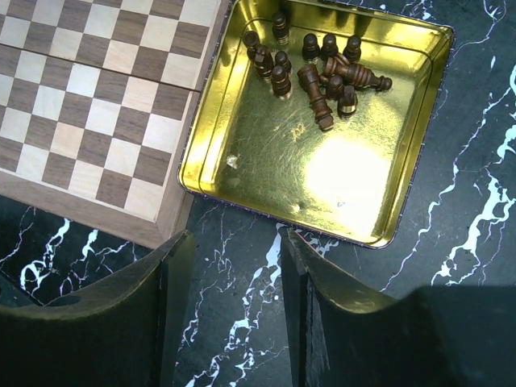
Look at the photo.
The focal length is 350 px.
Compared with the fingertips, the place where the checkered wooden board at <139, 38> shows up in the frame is higher.
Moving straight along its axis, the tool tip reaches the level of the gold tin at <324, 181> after 12.2 centimetres.
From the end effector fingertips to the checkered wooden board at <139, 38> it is 25.4 centimetres.
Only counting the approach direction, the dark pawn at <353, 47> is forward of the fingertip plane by 19.2 centimetres.
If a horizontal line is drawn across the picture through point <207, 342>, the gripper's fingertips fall above it.
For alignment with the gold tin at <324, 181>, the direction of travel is right.
